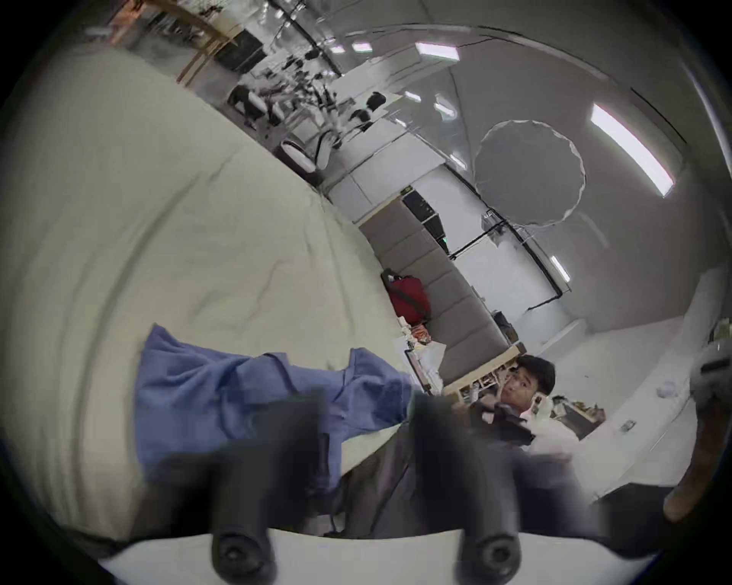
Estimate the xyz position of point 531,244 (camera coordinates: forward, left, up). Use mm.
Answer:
(5252, -5021, 1488)

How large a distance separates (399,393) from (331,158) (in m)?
4.269

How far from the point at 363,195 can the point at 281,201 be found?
2.656 meters

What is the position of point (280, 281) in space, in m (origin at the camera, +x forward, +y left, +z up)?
(0.382, 0.159, 0.021)

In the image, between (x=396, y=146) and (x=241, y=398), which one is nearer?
(x=241, y=398)

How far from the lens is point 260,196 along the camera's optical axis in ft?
1.619

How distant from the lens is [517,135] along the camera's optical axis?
3.268ft

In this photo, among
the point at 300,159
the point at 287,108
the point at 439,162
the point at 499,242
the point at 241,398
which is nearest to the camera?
the point at 241,398

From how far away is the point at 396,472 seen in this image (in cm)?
34.8

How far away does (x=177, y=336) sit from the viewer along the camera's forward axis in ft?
0.532

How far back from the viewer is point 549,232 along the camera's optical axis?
4844 mm

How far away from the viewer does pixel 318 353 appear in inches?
14.04

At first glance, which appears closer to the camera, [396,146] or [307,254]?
[307,254]

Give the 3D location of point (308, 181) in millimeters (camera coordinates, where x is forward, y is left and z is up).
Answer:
(2288, 685, 1322)

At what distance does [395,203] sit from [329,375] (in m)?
1.290

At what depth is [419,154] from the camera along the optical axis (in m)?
2.663

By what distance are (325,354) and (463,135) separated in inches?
369.75

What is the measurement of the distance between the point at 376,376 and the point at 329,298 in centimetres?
25.4

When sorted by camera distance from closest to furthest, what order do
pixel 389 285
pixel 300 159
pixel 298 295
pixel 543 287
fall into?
pixel 298 295 < pixel 389 285 < pixel 300 159 < pixel 543 287

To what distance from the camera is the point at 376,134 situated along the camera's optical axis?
316.8cm

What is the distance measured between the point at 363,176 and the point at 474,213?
4.866 m

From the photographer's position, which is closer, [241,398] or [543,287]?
[241,398]

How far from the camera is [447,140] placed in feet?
22.115
